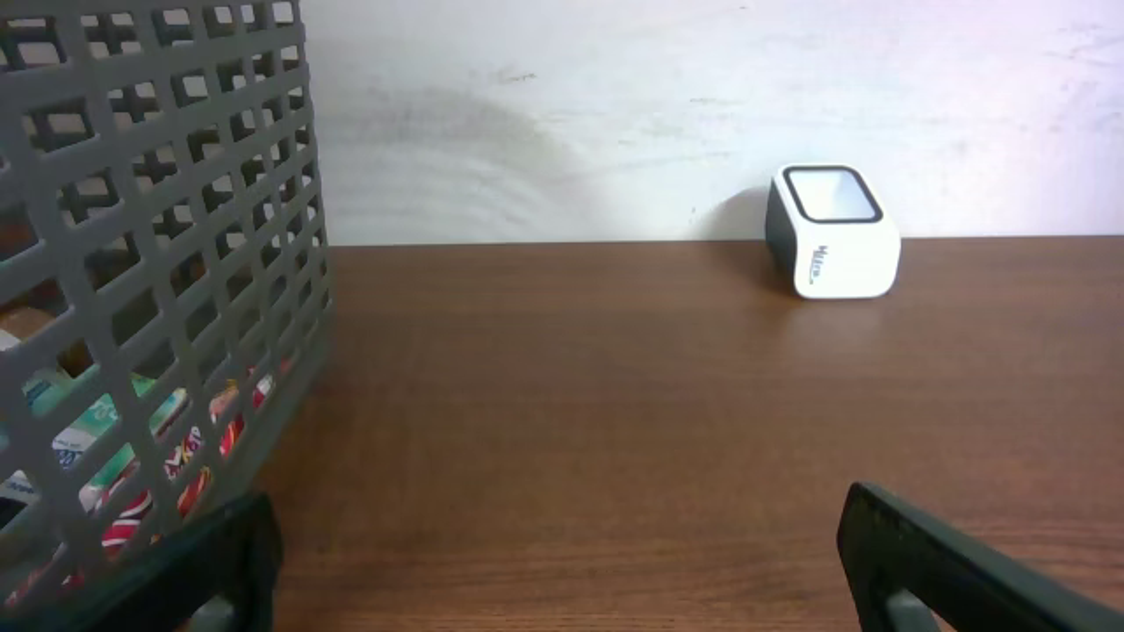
Which sits further from the lens, the scanner or the basket?
the scanner
Test: the scanner width greater than 6 cm? (Y/N)
Y
